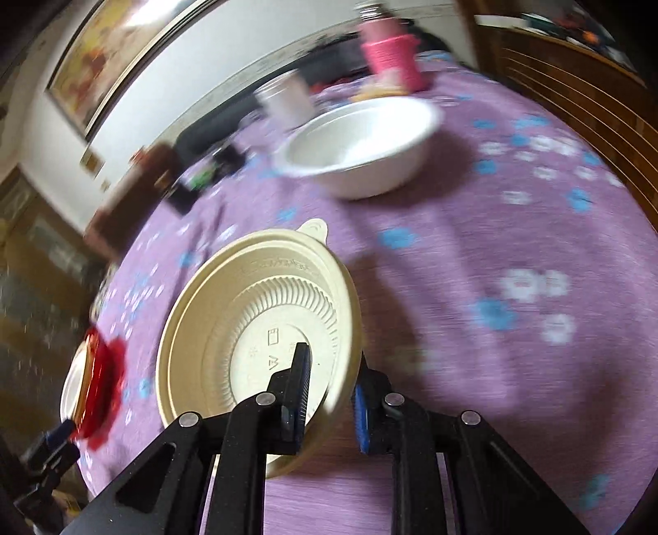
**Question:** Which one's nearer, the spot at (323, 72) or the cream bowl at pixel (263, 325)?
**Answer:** The cream bowl at pixel (263, 325).

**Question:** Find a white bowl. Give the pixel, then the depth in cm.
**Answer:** (358, 144), 25.0 cm

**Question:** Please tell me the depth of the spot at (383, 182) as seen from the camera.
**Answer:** Roughly 18.7 cm.

